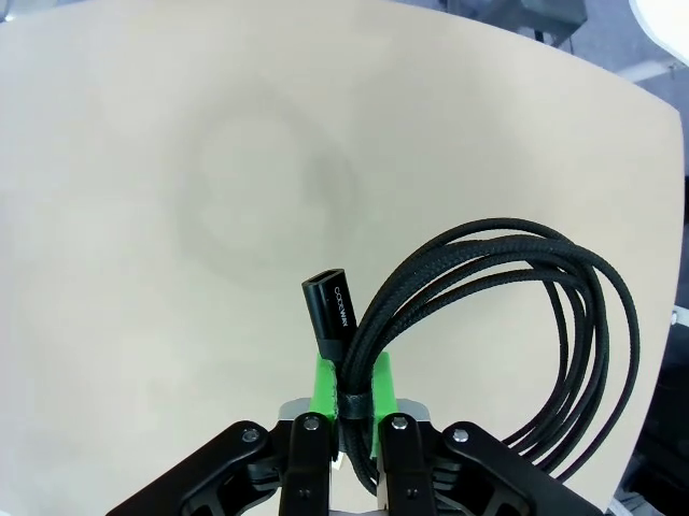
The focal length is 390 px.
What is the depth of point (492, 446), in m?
0.094
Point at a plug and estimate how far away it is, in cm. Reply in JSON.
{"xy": [328, 312], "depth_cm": 13.7}
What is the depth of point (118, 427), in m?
0.307
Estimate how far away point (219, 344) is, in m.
0.303
